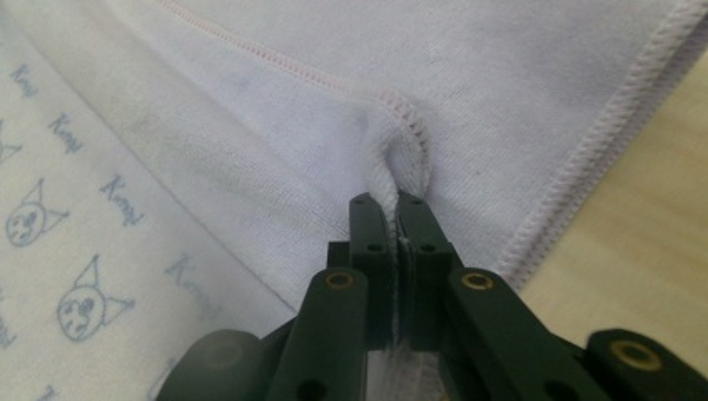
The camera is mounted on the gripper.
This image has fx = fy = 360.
The photo places the surface at x=434, y=89 at a depth of 12.6 cm.
As the crow flies, the surface at x=490, y=17 to the surface at x=434, y=89 is 3.7 cm.
Between the surface at x=172, y=81 and the surface at x=490, y=17, the greater distance from the camera belongs to the surface at x=172, y=81.
